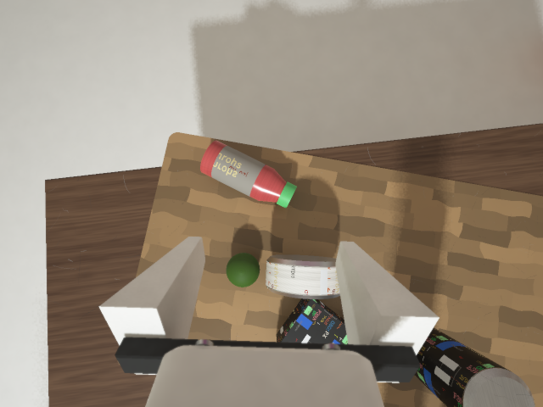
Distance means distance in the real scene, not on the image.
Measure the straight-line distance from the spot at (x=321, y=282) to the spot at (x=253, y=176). 14 centimeters.
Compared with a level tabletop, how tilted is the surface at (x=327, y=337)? 0°.
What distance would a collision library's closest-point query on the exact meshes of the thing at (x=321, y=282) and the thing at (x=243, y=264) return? 1 centimeter.
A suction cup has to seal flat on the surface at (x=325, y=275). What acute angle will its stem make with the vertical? 20°.
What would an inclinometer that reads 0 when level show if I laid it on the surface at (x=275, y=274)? 53°.
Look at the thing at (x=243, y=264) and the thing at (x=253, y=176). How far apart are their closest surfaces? 6 centimeters.
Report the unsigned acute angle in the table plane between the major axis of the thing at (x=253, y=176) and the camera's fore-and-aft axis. 67°.
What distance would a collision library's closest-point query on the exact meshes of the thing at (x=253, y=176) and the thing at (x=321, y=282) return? 6 centimeters.
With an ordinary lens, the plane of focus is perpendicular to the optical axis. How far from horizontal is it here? 7°.
